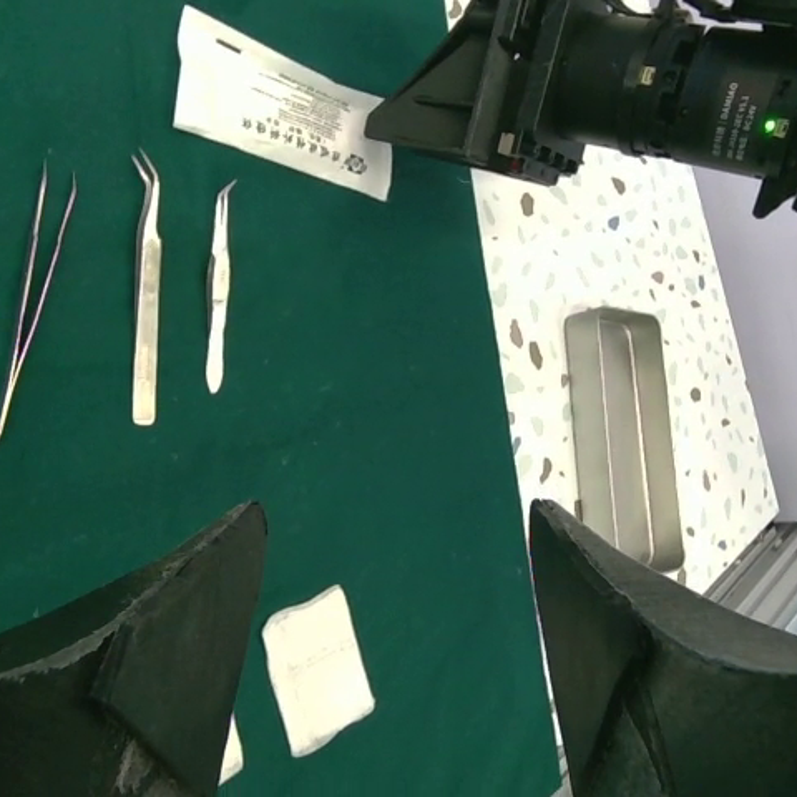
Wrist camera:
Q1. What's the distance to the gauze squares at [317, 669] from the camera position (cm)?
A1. The gauze squares at [317, 669] sits about 32.0 cm away.

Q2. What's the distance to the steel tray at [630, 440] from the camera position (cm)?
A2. The steel tray at [630, 440] sits about 51.7 cm away.

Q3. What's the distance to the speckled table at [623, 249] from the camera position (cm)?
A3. The speckled table at [623, 249] sits about 54.9 cm away.

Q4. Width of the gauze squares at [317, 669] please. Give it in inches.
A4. I'd estimate 1.9 in.

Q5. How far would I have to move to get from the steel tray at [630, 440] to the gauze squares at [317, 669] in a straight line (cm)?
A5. Close to 30.9 cm.

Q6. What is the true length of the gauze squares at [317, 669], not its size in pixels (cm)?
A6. It comes to about 7.0 cm.

